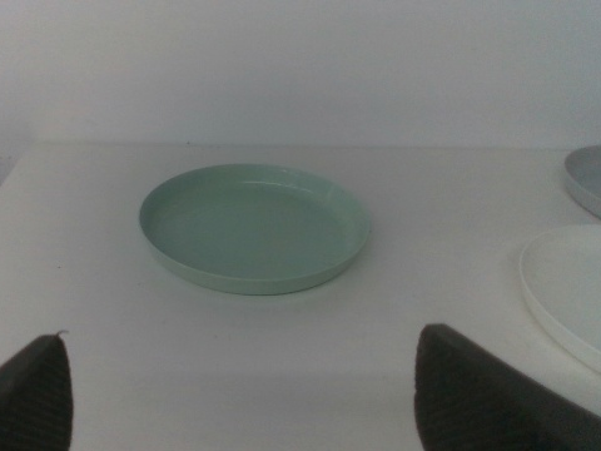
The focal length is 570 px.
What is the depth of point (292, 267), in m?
0.43
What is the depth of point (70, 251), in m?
0.45
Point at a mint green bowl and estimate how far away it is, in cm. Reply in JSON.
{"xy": [257, 229], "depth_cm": 47.7}
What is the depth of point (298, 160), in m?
0.61
